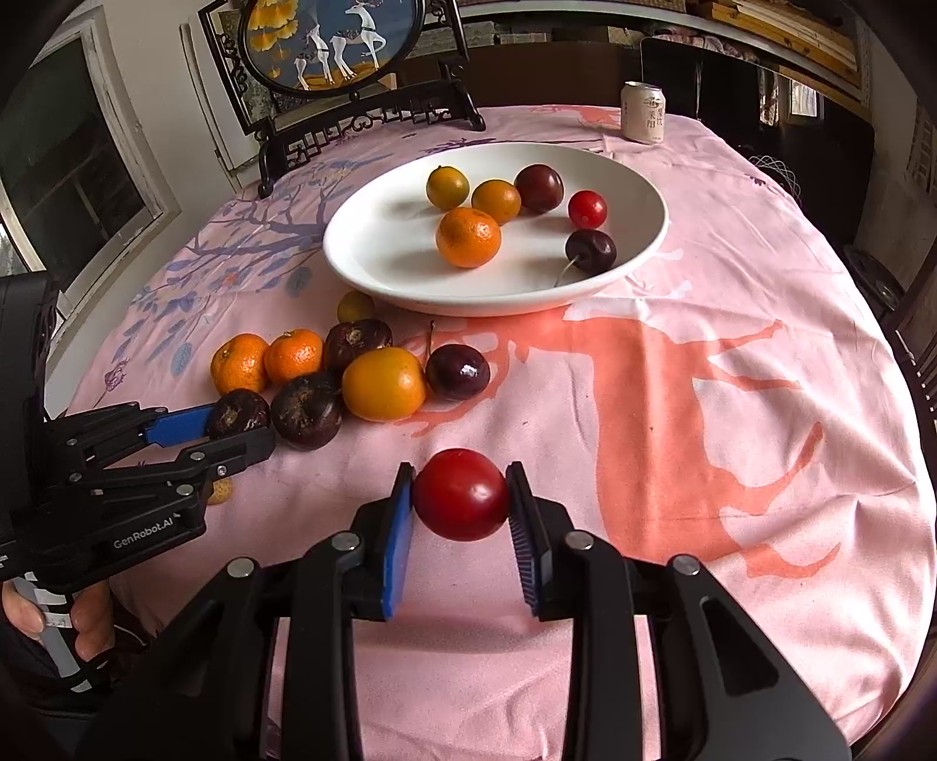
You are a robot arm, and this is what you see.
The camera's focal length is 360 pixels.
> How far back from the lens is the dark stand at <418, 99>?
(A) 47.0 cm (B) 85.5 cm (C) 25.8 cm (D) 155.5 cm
A
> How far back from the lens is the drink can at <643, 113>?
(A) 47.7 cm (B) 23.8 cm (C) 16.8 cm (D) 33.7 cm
D
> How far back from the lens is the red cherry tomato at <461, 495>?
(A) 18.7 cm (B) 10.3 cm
B
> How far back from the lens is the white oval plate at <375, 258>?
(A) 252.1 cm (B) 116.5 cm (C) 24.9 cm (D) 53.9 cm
C
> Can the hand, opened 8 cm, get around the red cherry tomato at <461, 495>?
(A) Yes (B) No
A
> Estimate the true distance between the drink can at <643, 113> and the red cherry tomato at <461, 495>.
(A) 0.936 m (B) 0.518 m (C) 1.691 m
B
